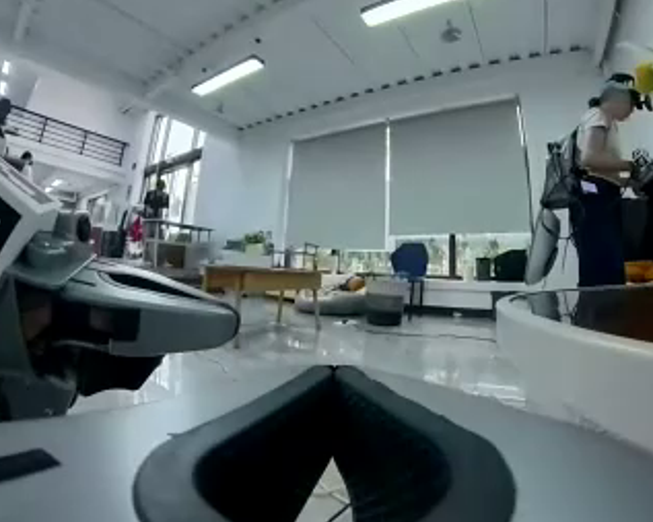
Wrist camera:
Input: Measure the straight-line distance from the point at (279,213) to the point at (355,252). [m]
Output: 1.41 metres
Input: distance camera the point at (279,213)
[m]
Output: 4.75 metres
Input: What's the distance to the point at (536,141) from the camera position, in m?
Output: 2.83 metres
